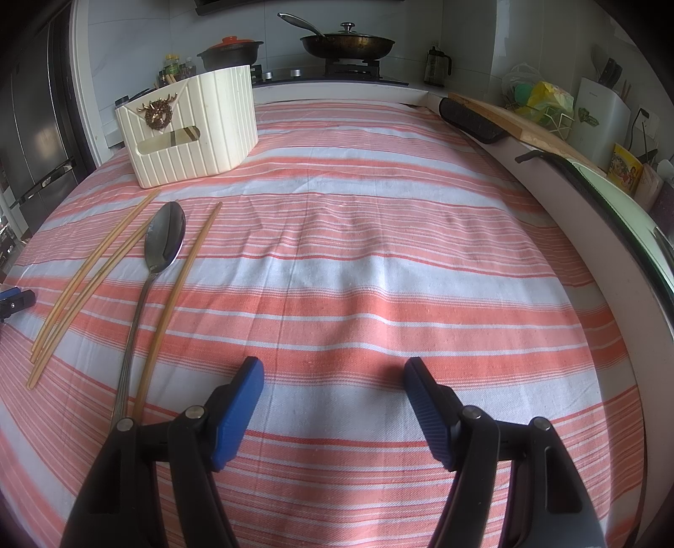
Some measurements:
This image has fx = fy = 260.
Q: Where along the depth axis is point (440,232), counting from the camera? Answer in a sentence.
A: The range from the camera to point (440,232) is 0.182 metres.
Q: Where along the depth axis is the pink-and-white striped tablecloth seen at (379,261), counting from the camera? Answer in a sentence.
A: The range from the camera to the pink-and-white striped tablecloth seen at (379,261) is 0.159 metres.
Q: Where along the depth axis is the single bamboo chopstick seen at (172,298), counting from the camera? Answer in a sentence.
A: The range from the camera to the single bamboo chopstick seen at (172,298) is 0.145 metres.
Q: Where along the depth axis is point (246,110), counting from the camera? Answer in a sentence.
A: The range from the camera to point (246,110) is 0.252 metres.
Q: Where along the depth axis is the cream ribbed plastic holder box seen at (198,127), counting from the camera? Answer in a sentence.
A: The range from the camera to the cream ribbed plastic holder box seen at (198,127) is 0.205 metres.
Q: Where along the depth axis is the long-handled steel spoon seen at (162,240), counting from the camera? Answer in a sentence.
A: The range from the camera to the long-handled steel spoon seen at (162,240) is 0.165 metres.
